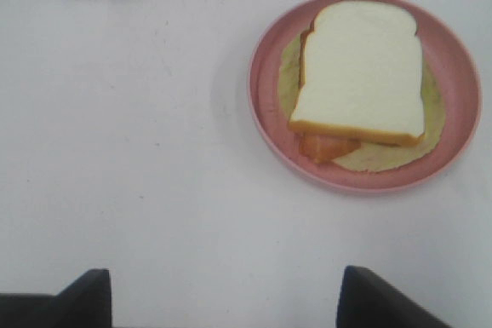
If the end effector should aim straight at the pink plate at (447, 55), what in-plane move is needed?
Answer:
Right by 21.6 cm, then up by 4.5 cm.
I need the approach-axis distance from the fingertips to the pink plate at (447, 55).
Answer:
31.6 cm.
